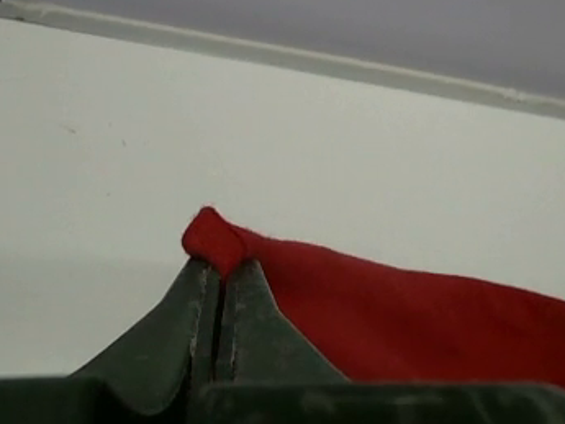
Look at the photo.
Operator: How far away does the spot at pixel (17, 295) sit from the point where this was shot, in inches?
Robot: 20.1 in
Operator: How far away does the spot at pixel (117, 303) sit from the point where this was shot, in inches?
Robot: 20.5 in
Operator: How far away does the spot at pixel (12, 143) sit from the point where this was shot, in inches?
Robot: 23.1 in
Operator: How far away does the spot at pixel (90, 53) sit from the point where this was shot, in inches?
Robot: 26.1 in
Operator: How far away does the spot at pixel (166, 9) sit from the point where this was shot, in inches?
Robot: 27.3 in
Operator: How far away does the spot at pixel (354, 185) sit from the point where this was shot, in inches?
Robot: 24.7 in
